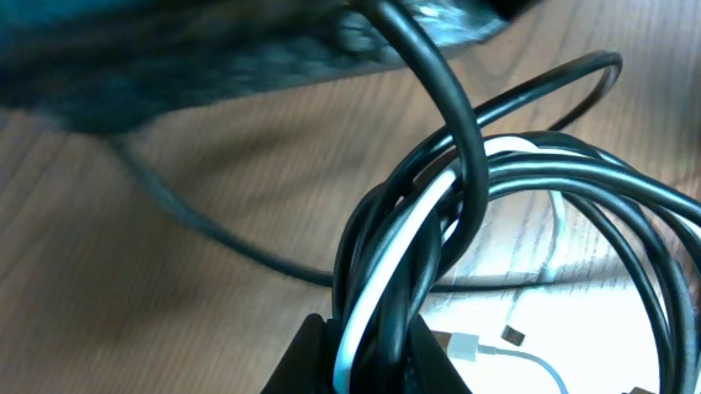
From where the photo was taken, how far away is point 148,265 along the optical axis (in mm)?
232

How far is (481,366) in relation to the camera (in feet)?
0.75

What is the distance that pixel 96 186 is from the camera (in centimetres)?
23.7

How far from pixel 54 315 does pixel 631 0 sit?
0.41m

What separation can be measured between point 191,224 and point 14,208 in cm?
9.9

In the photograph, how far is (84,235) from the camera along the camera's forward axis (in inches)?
9.17

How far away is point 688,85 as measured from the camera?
0.26 meters

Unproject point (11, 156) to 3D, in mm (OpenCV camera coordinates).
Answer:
(-195, -23, 238)

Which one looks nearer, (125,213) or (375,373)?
(375,373)

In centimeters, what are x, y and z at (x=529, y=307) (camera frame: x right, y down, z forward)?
(10.7, 6.6, 23.4)

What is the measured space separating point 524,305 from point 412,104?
5.55 inches

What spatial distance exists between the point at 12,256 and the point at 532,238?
0.30 meters

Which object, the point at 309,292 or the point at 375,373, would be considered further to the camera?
the point at 309,292

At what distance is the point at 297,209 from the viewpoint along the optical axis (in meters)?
0.24

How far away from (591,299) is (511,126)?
0.12m

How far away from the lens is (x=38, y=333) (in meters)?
0.23

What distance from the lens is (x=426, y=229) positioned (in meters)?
0.08

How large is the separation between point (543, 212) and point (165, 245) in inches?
8.93

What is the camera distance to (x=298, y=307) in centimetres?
23.1

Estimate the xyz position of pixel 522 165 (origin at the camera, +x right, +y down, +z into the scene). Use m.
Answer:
(0.038, -0.007, 0.087)
